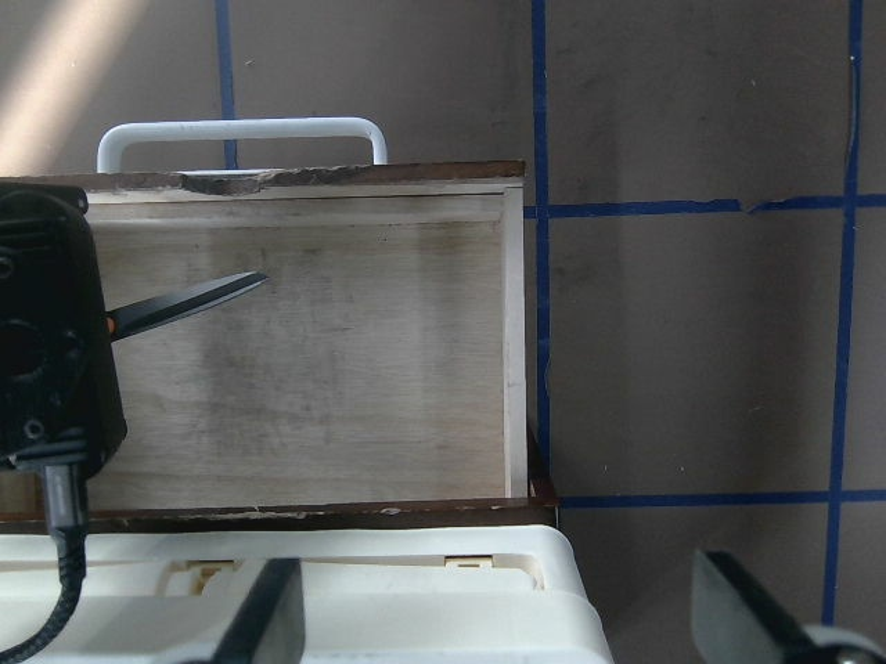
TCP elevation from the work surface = 35.9 cm
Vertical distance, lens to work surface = 51.1 cm
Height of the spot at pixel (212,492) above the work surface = 12.7 cm
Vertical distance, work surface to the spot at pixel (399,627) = 28.6 cm
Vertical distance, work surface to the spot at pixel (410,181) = 17.1 cm
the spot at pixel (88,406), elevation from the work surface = 32.3 cm
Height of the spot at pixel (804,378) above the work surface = 0.0 cm
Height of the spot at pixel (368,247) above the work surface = 10.9 cm
